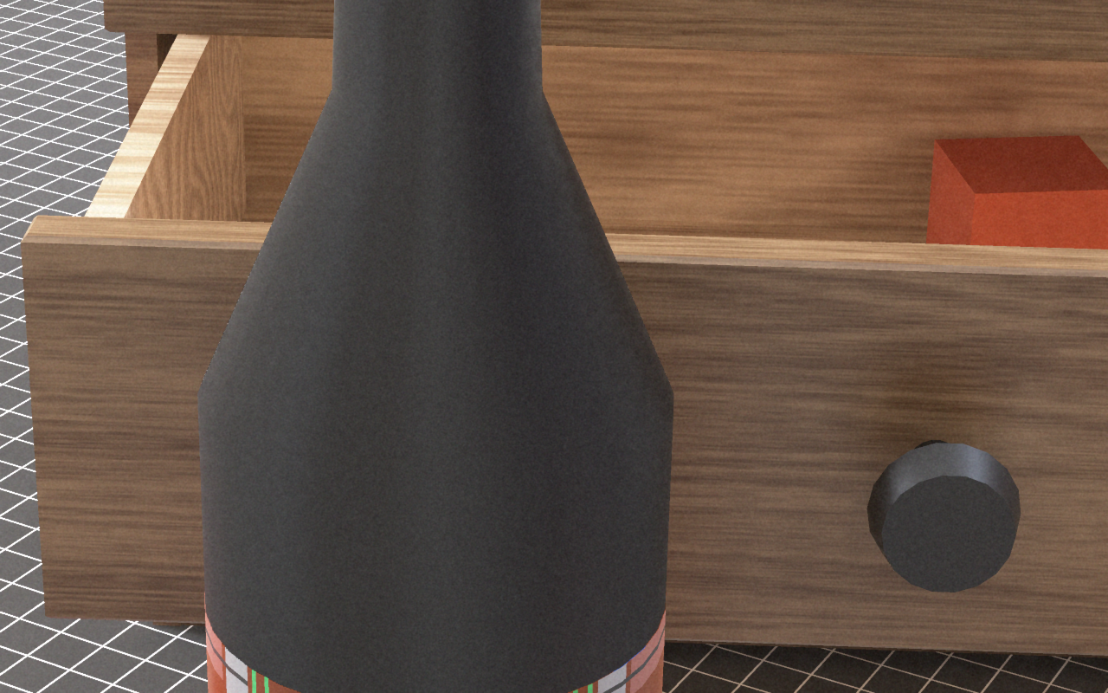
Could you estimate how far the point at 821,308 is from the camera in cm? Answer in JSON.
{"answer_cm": 50.2}
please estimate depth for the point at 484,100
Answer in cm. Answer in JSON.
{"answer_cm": 40.0}
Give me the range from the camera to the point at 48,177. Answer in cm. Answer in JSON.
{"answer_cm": 102.8}
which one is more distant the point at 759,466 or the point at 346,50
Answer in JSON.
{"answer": "point at 759,466"}
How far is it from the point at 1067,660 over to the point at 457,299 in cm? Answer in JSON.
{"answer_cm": 36.8}
